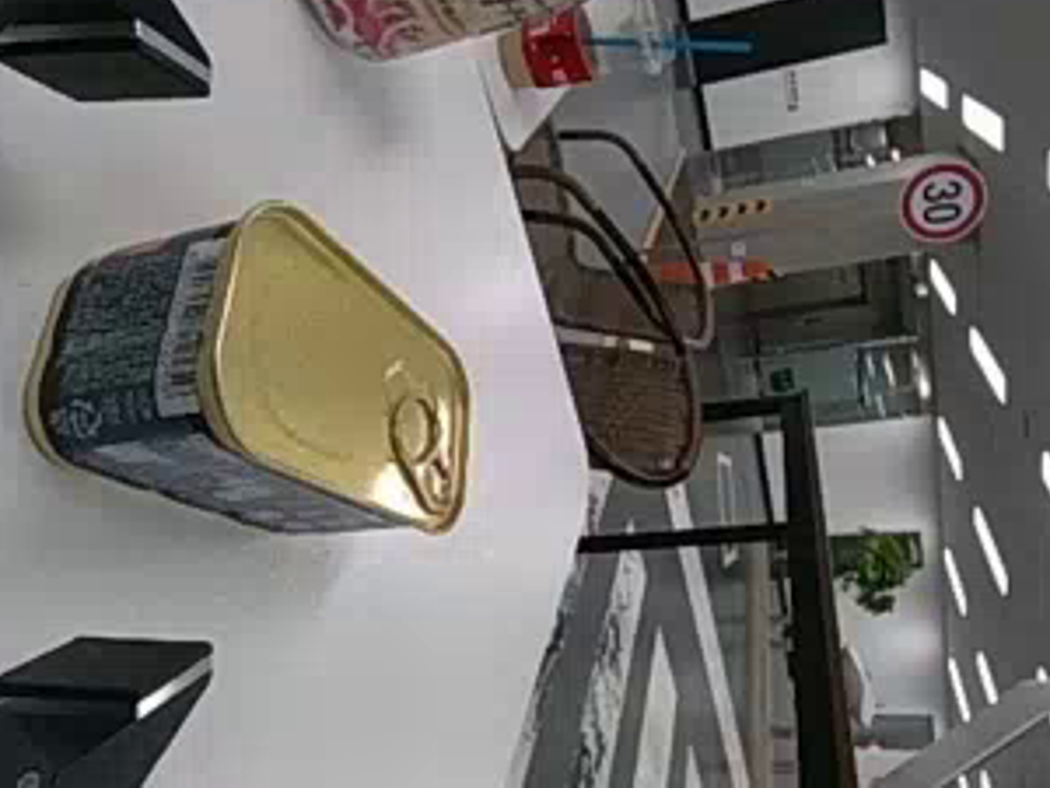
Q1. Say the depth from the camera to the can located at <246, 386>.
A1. Around 14.2 cm.

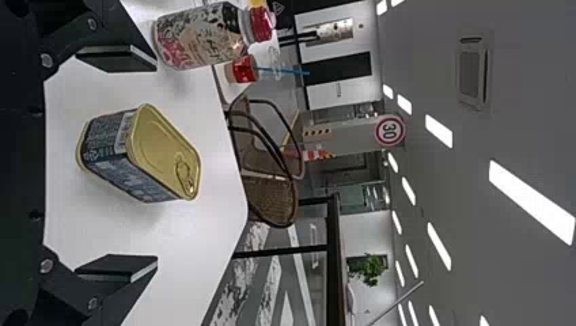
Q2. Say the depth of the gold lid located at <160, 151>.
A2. Around 24.7 cm.

